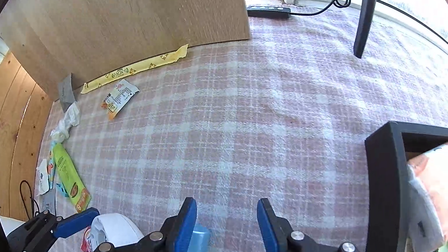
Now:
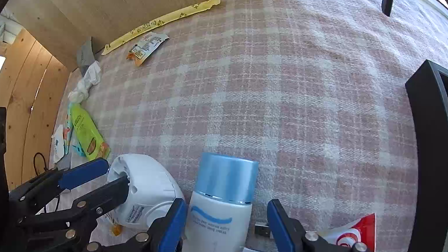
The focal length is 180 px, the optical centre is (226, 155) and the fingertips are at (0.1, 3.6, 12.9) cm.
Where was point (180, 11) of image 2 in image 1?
[150, 61]
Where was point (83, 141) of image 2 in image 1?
[66, 183]
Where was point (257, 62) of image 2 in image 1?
[213, 130]
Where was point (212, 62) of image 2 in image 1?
[174, 126]
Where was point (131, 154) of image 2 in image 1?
[108, 214]
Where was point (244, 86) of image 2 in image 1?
[200, 155]
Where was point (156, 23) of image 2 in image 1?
[128, 70]
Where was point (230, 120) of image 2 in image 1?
[187, 187]
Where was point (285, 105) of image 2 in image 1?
[235, 176]
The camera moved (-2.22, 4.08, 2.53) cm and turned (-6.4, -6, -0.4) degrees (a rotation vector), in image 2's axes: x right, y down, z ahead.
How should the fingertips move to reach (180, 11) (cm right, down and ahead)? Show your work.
Same point in image 1: (150, 61)
Lens distortion: too large to triangulate
Depth ≈ 18.5 cm
Right of the camera ≈ -6.4 cm
Down from the camera ≈ -20.1 cm
From the fingertips = (right, down, depth) - fingertips = (-6.4, -20.1, 18.5) - (0.1, 3.6, 12.9) = (-6.5, -23.7, 5.6) cm
If I closed now, would that point be between the fingertips? no
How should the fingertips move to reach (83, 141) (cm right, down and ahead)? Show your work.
Same point in image 1: (66, 183)
Lens distortion: too large to triangulate
Depth ≈ 20.7 cm
Right of the camera ≈ -21.7 cm
Down from the camera ≈ -2.2 cm
From the fingertips = (right, down, depth) - fingertips = (-21.7, -2.2, 20.7) - (0.1, 3.6, 12.9) = (-21.8, -5.8, 7.8) cm
If I closed now, would that point be between the fingertips? no
